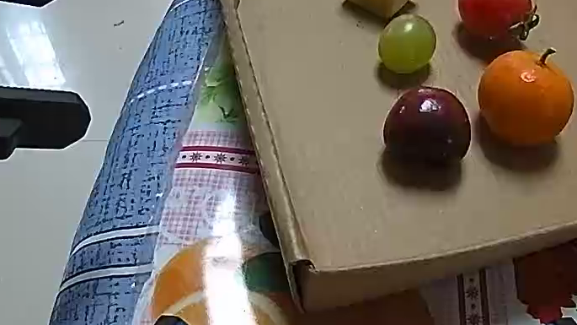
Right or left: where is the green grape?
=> right
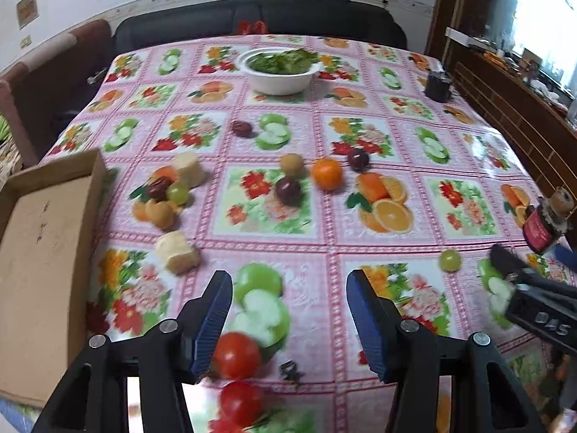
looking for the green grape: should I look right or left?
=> left
